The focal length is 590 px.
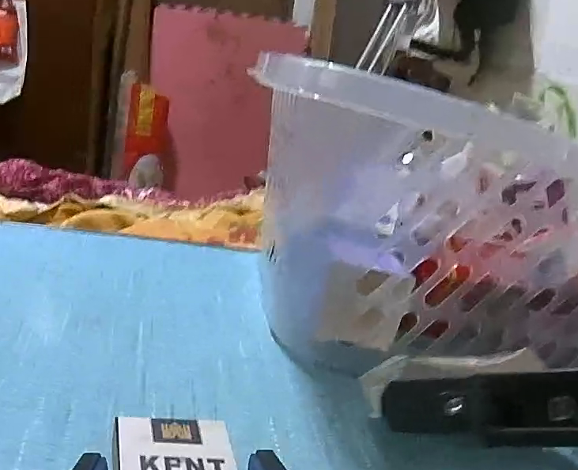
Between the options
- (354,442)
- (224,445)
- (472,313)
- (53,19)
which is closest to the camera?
(224,445)

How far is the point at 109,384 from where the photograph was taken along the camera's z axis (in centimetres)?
21.1

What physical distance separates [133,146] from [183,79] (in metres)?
0.433

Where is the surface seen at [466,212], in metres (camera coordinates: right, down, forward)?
(0.073, -0.011, 0.233)

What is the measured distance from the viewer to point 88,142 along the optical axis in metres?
2.274

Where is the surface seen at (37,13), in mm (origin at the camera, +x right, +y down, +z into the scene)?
(-930, -905, 2052)

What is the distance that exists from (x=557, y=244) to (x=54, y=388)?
21.7cm

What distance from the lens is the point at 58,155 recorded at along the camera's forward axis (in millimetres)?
2237

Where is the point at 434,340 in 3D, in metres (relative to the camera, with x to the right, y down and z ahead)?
(0.067, 0.046, 0.260)

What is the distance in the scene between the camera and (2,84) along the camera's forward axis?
6.741 ft

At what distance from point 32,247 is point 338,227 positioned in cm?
18.3

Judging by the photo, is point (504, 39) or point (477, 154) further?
point (504, 39)

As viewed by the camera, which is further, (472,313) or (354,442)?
(472,313)

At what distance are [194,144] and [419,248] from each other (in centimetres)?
258.3

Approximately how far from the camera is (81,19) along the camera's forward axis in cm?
210.2

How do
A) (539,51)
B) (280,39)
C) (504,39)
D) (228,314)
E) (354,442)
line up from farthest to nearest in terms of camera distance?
(280,39) → (504,39) → (539,51) → (228,314) → (354,442)

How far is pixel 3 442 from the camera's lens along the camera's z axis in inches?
6.49

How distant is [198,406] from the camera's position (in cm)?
21.2

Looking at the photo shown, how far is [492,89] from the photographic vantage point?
1.405 meters

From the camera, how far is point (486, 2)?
126.2cm

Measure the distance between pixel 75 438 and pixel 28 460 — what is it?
0.020 m

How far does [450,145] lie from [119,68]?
245.0cm

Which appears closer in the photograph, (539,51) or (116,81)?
(539,51)
